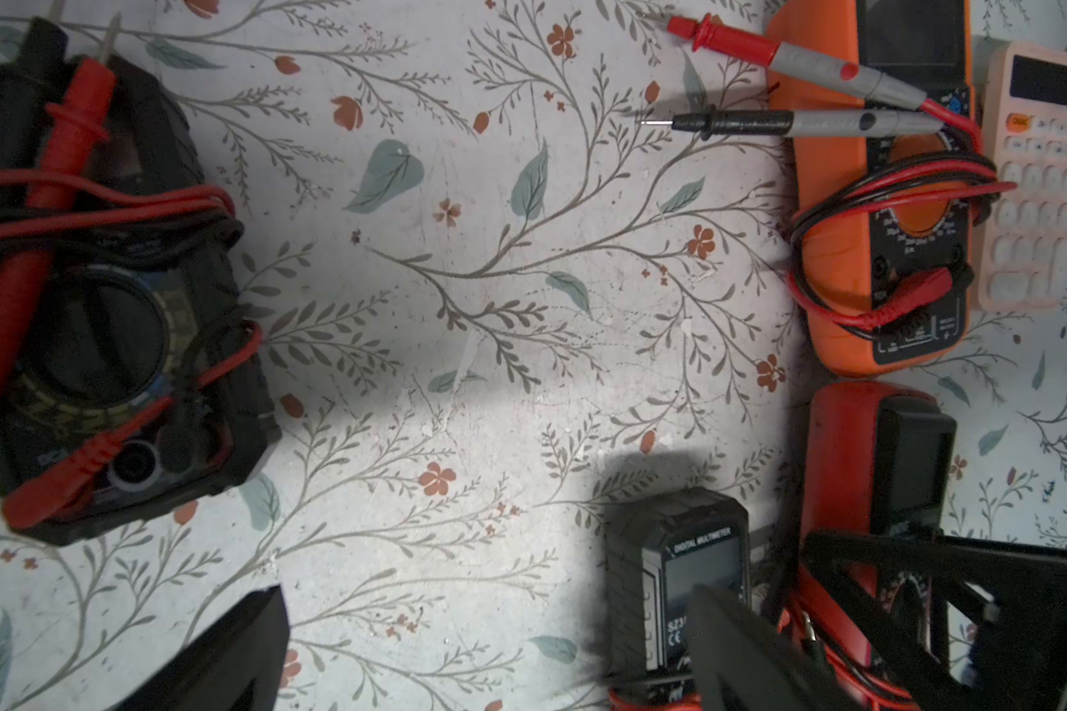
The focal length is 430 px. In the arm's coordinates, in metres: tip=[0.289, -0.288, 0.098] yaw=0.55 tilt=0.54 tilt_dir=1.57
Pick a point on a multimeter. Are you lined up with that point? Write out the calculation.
Multimeter: pixel (680, 536)
Spot straight below the gripper: (419, 497)
Offset right in the picture ~ 0.100 m
Offset up in the picture ~ -0.015 m
Picture right, in the arm's axes = (cos(yaw), sin(yaw)) = (cos(0.55), sin(0.55)) = (0.853, 0.523)
Picture up, in the arm's axes = (-sin(yaw), cos(yaw)) = (-0.523, 0.853)
Move = offset right * picture right + offset up * picture up = 0.100 * (0.853, 0.523) + (-0.015) * (-0.523, 0.853) = (0.093, 0.040) m
Target = tip + move = (0.289, -0.288) + (0.093, 0.040) = (0.382, -0.248) m
Length of the move = sqrt(0.093**2 + 0.040**2) = 0.101 m
Lined up (within 0.02 m)? 0.101 >= 0.02, so no
